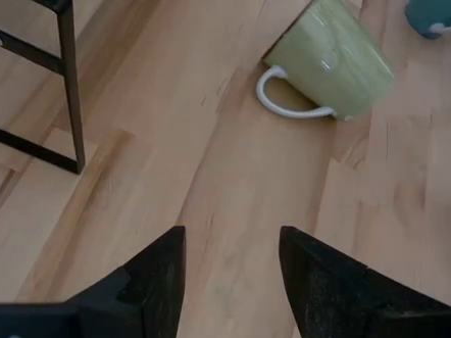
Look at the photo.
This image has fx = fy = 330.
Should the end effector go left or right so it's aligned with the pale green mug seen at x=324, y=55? Right
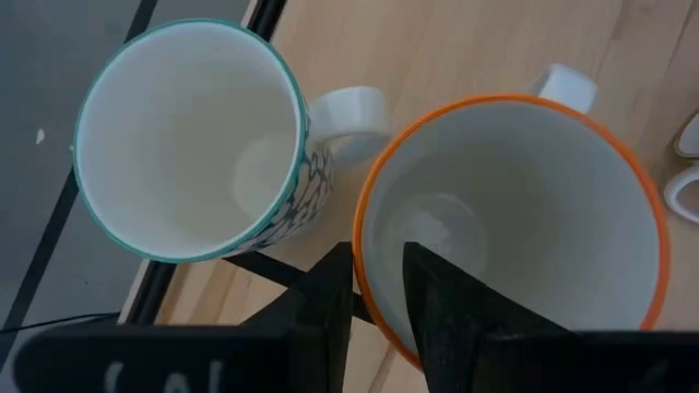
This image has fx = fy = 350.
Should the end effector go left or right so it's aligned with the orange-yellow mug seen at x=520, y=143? Right
